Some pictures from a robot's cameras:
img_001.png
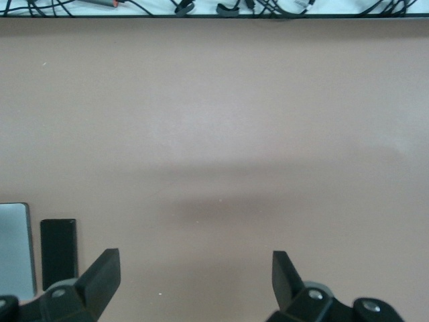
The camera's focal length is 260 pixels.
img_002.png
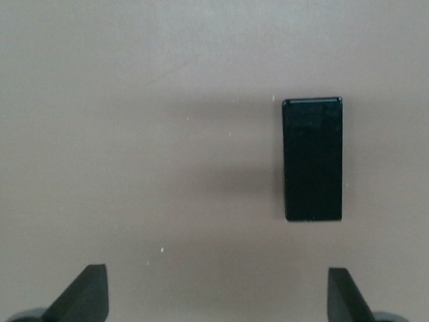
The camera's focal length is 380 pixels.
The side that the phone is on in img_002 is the right.
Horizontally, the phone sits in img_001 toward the left.
